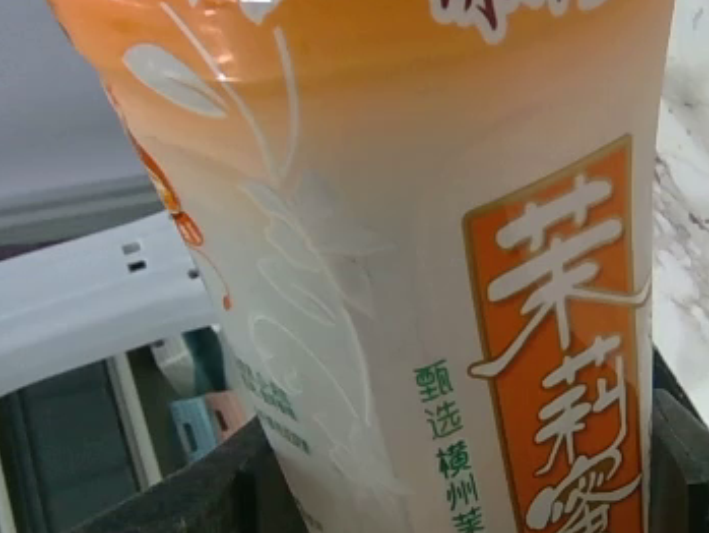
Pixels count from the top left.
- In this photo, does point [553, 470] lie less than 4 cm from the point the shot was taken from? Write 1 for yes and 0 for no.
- 0
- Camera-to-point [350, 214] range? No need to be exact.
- 7 cm
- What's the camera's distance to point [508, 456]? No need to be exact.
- 9 cm
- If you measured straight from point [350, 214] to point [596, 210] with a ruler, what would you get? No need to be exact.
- 2 cm
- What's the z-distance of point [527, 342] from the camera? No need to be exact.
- 8 cm
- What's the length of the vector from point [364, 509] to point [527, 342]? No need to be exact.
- 3 cm
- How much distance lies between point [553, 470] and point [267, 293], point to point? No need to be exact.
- 4 cm
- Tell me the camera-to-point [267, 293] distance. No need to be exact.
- 8 cm
